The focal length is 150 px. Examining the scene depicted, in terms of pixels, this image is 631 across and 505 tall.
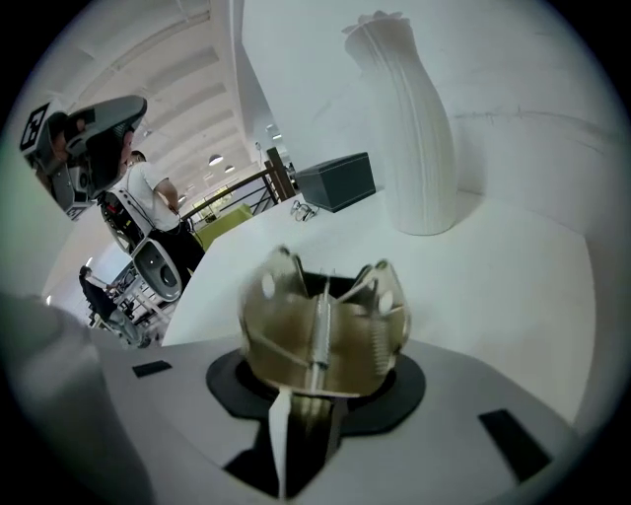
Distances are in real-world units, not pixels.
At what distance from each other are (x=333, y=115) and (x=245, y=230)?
50.5 cm

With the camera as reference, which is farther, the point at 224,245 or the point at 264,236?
the point at 224,245

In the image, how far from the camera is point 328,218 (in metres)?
0.315

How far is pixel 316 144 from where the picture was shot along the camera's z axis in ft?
1.994

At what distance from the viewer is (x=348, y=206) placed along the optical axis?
330mm

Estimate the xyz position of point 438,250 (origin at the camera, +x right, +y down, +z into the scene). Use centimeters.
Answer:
(13.9, -0.4, 14.5)

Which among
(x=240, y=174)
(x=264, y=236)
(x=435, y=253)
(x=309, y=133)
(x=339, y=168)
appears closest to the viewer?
(x=435, y=253)

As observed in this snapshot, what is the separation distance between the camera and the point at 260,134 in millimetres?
3081

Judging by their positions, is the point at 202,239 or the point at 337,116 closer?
the point at 337,116

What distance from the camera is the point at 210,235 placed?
147.5cm

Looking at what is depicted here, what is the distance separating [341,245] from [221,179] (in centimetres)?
737.9

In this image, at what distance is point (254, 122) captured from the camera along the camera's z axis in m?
2.346

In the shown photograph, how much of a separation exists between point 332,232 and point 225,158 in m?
6.680

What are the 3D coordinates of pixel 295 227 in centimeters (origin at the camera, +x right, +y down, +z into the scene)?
(-5.1, -6.1, 34.1)

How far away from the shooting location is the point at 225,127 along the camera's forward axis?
11.455 ft

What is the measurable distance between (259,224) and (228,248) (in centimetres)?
13.4

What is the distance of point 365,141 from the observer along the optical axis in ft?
1.199

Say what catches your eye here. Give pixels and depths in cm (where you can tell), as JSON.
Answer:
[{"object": "tall white ribbed vase", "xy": [409, 129]}, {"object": "dark box", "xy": [334, 182], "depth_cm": 29.3}, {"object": "white table", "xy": [512, 296]}]
